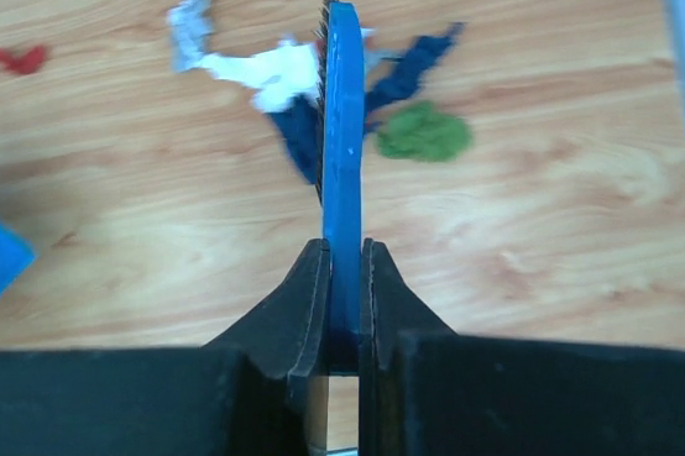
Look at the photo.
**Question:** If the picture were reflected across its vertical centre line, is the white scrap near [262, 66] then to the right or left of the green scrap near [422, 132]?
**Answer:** Right

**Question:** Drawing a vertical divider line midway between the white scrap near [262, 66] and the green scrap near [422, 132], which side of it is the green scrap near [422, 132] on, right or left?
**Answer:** Right

